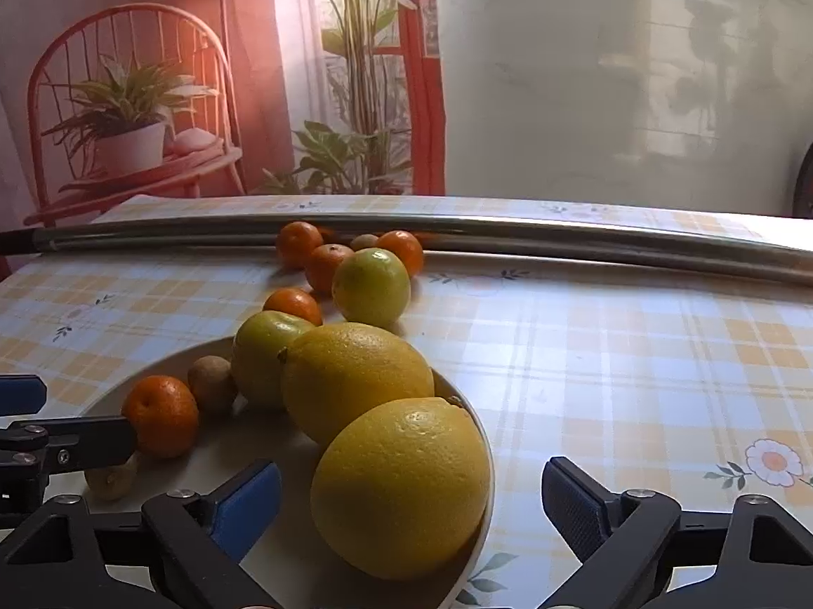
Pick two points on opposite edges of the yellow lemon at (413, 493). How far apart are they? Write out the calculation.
Real size ≈ 4.5 cm
Edge pixels: (343, 429), (466, 541)
Apparent size = √((466 - 343)² + (541 - 429)²) = 166 px
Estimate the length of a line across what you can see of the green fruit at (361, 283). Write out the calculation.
Real size ≈ 4.4 cm
Edge pixels: (334, 278), (410, 293)
Apparent size = √((410 - 334)² + (293 - 278)²) = 77 px
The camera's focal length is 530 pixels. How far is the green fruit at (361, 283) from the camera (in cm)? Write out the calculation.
Distance = focal length · real size / apparent size = 530 · 4.4 / 77 = 30.3 cm
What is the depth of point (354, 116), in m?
1.062
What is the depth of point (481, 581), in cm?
17.1
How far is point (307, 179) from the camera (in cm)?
108.0
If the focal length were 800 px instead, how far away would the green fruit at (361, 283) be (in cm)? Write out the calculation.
Distance = focal length · real size / apparent size = 800 · 4.4 / 77 = 45.7 cm
